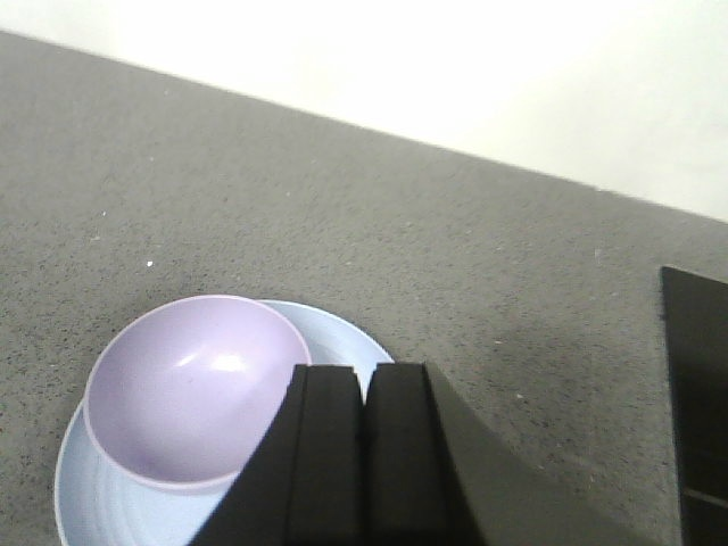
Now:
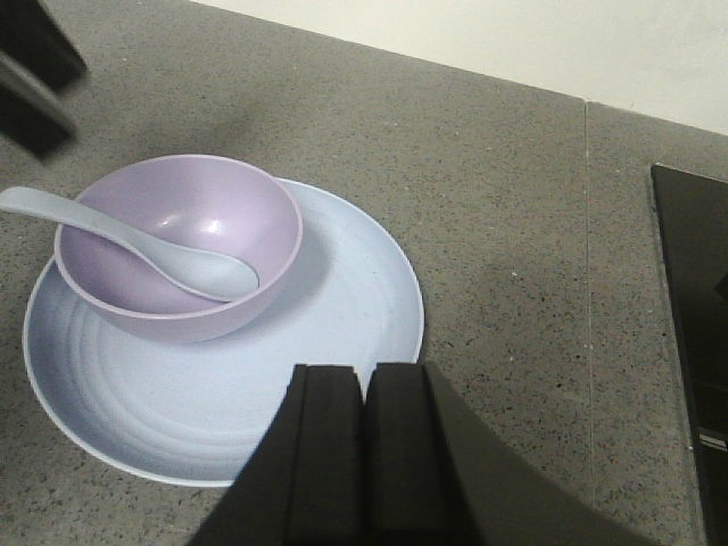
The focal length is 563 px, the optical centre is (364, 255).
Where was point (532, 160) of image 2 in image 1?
[542, 262]
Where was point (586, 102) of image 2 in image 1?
[597, 192]
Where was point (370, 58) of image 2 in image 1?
[385, 147]
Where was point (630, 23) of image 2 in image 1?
[642, 122]
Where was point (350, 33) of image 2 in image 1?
[367, 120]
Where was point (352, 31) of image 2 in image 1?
[368, 118]
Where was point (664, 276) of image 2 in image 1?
[669, 397]
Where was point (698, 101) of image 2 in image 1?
[712, 194]
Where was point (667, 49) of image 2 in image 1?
[679, 146]
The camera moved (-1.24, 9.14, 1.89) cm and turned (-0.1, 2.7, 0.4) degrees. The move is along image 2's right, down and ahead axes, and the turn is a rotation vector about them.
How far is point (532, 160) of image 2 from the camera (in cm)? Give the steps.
Match in image 1: (542, 262)
Lens distortion: small
With the camera's turn undone = (542, 262) rotated by (0.1, -2.7, -0.4) degrees = (513, 260)
Shift in y = 260 - 160 = 100 px
Pixels from centre = 260 - 255 = 5 px
Depth = (focal length * move down - pixels from centre * move ahead) / shift = (563 * 9.14 - 5 * 1.89) / 100 = (5145.82 - 9.45) / 100 = 5136.37 / 100 = 51.4 cm
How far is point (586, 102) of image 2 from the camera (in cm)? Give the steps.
Match in image 1: (597, 192)
Lens distortion: small
With the camera's turn undone = (597, 192) rotated by (0.1, -2.7, -0.4) degrees = (566, 191)
Shift in y = 191 - 102 = 89 px
Pixels from centre = 191 - 255 = -64 px
Depth = (focal length * move down - pixels from centre * move ahead) / shift = (563 * 9.14 - (-64) * 1.89) / 89 = (5145.82 - (-120.96)) / 89 = 5266.78 / 89 = 59.2 cm
